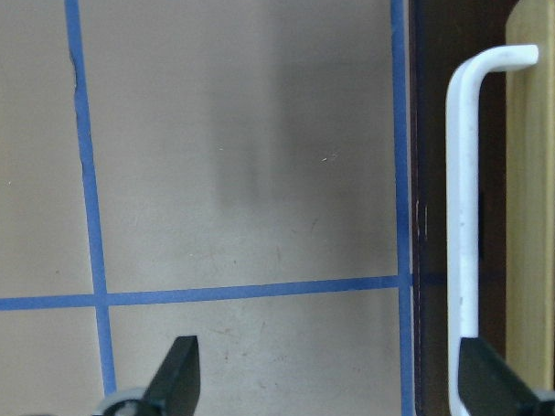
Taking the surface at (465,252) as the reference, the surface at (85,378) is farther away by 17.3 cm.
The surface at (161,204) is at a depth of 32.9 cm.
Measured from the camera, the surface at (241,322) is 34.0 cm away.
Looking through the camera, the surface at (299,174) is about 32.9 cm away.
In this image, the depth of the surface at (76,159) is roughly 32.4 cm.
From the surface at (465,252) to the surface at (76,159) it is 28.1 cm.
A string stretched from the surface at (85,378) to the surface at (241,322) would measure 13.4 cm.
